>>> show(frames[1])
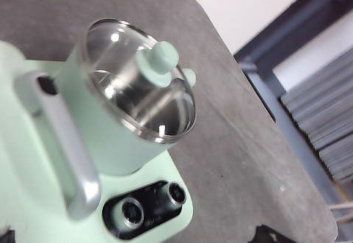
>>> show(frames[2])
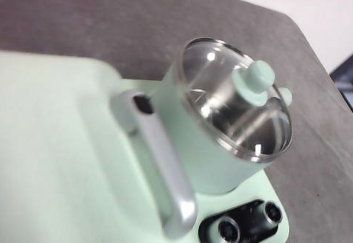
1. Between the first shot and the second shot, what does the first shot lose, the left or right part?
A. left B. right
A.
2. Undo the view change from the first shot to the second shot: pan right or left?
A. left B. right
B.
